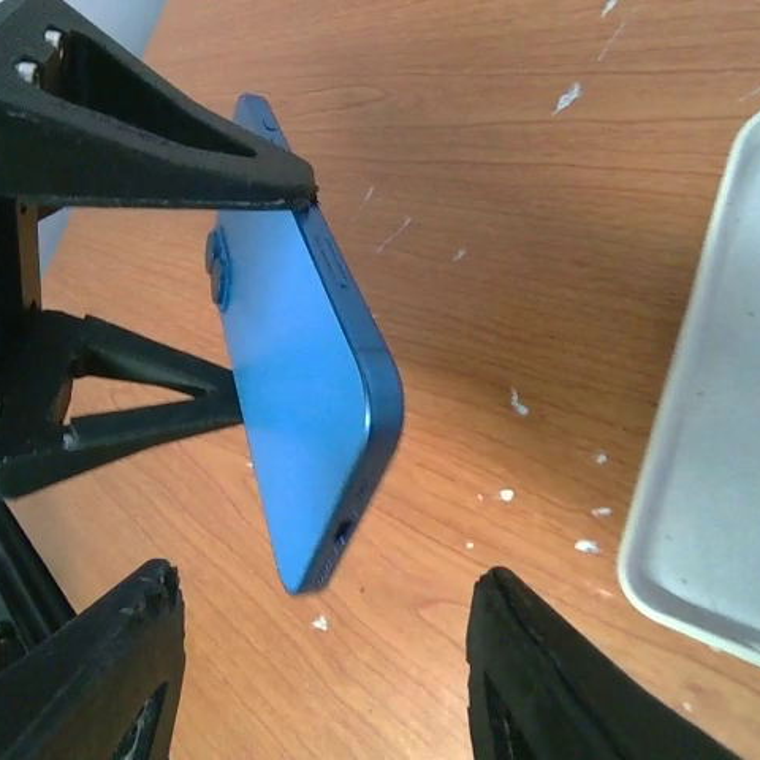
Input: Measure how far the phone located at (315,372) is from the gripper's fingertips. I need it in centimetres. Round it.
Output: That's about 5 centimetres.
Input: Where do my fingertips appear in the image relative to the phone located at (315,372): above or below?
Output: The fingertips appear below the phone located at (315,372) in the image.
